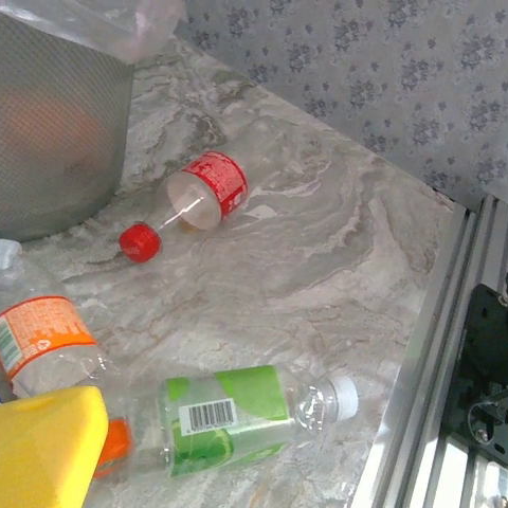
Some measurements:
- Where does the red-label bottle located at column 200, row 196 sit laterally compared with the fingertips in mm?
- Maybe 99 millimetres to the left.
- Sideways distance, fingertips to the metal rail located at column 428, row 349 in mm?
- About 120 millimetres to the right, I think.
- What lateral offset separates the green-label bottle located at column 227, row 418 from the gripper's fingertips in mm?
- That's 51 millimetres to the left.
- How far ahead of the fingertips is the red-label bottle located at column 200, row 196, measured along the gripper's pointing direction in mm?
- The red-label bottle located at column 200, row 196 is 289 millimetres ahead.
- Please estimate how far the orange-label bottle located at column 42, row 339 lies ahead of the gripper tips along its pointing axis. (Unit: mm)
- Around 130 millimetres forward.
- hmm, the orange-label bottle located at column 42, row 339... left of my hand or right?
- The answer is left.
